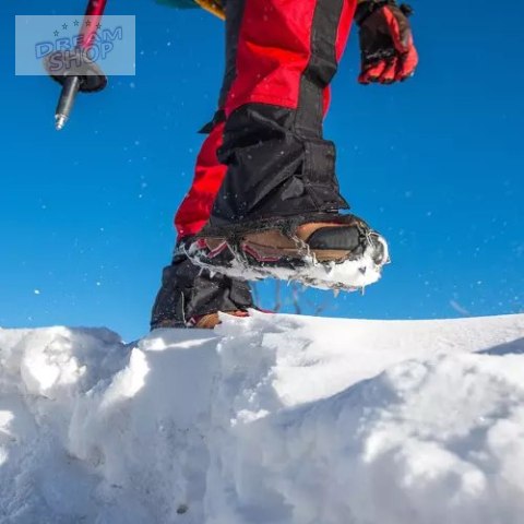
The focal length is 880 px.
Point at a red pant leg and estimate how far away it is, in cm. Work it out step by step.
Pixel: (202, 187)
Edge pixels: (186, 236), (222, 122)
Size in the image = √((222 − 186)² + (236 − 122)²) = 120 px
Actual size ≈ 20.6 cm
Distance from the camera = focal length × actual size ÷ size in the image = 880 × 20.6 ÷ 120 = 151.1 cm
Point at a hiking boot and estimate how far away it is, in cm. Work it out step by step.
Pixel: (295, 251)
Edge pixels: (181, 247), (386, 253)
Size in the image = √((386 − 181)² + (253 − 247)²) = 205 px
Actual size ≈ 28.8 cm
Distance from the camera = focal length × actual size ÷ size in the image = 880 × 28.8 ÷ 205 = 123.6 cm
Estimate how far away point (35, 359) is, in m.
1.29
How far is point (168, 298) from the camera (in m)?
1.47
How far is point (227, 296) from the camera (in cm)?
146.8
